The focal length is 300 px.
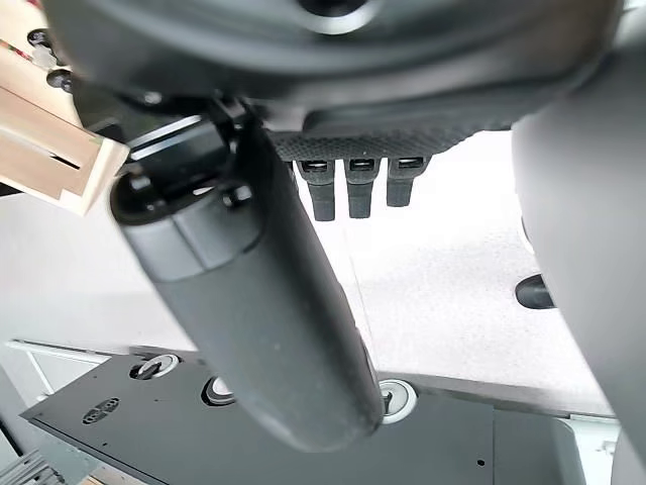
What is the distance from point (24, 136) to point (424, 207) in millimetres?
606

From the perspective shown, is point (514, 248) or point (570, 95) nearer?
point (570, 95)

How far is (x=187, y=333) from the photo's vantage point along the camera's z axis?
0.237 feet

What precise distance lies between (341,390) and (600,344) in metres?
0.07

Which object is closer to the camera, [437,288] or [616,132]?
[616,132]

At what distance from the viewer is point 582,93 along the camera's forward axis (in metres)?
0.06

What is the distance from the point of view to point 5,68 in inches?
13.05

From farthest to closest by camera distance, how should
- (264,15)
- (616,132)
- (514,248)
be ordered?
(514,248)
(616,132)
(264,15)

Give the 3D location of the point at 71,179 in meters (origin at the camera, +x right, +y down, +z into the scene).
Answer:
(-0.324, -0.092, 0.393)

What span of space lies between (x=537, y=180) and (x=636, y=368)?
54mm

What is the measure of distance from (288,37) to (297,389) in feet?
0.23

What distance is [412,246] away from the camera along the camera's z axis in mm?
621

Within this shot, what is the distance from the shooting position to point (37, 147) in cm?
37.9

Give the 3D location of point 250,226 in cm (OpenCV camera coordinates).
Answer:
(-1.4, -0.5, 5.8)

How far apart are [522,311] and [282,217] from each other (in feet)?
2.13

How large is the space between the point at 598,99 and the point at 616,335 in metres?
0.06

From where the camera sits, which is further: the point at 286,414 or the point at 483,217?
the point at 483,217

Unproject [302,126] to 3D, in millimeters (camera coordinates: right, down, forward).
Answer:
(-4, -25, 61)

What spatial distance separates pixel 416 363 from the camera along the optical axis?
71.3 cm

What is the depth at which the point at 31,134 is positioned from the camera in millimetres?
373

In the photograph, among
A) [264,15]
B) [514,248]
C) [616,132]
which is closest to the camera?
[264,15]

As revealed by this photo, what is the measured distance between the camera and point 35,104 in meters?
0.36

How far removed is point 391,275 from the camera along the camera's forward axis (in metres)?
0.67
